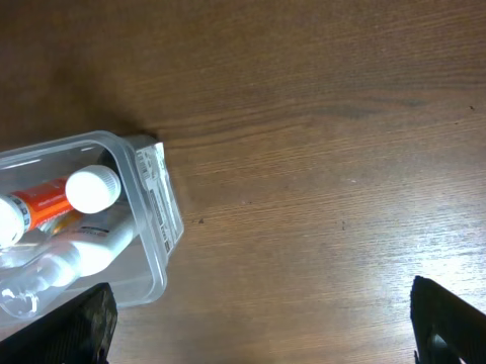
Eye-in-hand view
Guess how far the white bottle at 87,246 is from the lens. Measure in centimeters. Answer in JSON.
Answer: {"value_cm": 24.1}
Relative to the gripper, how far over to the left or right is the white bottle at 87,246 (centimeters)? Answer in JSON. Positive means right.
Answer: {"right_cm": -12.1}
